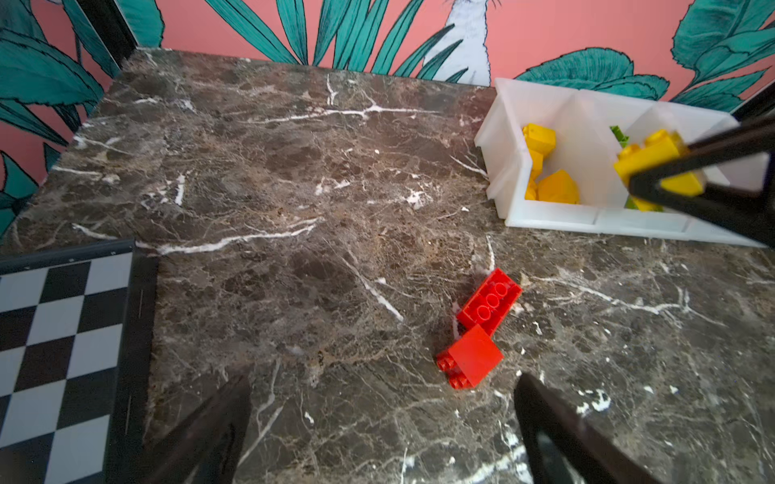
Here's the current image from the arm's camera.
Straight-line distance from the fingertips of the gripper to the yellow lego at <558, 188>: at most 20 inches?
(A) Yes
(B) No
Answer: A
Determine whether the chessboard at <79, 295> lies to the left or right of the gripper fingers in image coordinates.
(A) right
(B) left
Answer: B
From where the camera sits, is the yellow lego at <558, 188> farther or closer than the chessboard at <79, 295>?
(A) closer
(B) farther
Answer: B
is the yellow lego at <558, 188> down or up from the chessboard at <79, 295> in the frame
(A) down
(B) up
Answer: B
